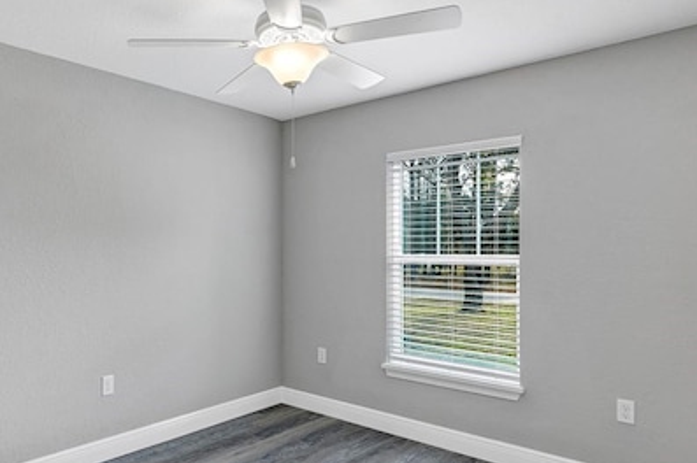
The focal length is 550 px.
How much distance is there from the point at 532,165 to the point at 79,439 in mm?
3110

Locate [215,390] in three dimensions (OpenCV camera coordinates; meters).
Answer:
(-0.99, 1.17, 3.91)

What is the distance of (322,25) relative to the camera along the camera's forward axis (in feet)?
7.28

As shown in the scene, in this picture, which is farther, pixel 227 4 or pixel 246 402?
pixel 246 402

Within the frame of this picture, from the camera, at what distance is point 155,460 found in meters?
3.19

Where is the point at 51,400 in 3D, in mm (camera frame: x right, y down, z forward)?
(-1681, 963, 2875)

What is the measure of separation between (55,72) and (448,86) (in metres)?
2.42

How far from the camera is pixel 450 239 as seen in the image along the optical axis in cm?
379

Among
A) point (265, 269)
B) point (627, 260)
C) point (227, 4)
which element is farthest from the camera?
point (265, 269)

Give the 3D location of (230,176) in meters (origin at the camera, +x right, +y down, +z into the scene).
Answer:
(-0.90, -0.42, 4.09)

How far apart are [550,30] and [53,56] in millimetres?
2651

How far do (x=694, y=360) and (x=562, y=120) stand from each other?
4.55ft

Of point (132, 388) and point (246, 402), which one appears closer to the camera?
point (132, 388)

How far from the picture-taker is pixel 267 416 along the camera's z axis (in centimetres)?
410

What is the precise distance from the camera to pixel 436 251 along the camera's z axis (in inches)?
151

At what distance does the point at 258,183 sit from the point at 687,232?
2758 mm

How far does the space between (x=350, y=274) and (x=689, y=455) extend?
2193 millimetres

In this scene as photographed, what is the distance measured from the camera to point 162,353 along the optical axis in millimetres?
3531

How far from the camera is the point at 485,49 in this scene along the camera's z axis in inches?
124

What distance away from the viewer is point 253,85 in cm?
356

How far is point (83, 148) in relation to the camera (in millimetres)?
3073

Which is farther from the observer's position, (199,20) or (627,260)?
(627,260)

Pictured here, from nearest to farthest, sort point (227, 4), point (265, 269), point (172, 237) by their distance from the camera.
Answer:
point (227, 4), point (172, 237), point (265, 269)
